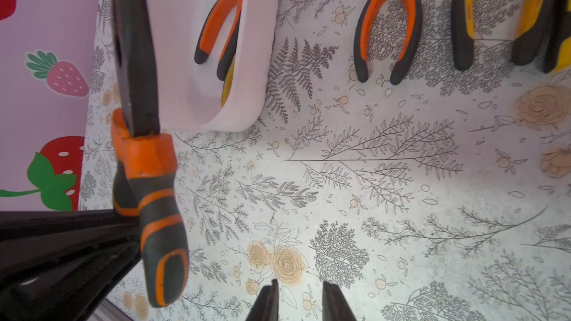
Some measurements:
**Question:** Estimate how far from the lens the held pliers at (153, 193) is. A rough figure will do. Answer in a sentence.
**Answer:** From where the picture was taken, the held pliers at (153, 193) are about 0.09 metres away.

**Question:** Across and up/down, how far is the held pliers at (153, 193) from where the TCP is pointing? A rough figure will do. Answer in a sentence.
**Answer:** The end effector points straight at the held pliers at (153, 193) after shifting 0.06 metres left and 0.04 metres up.

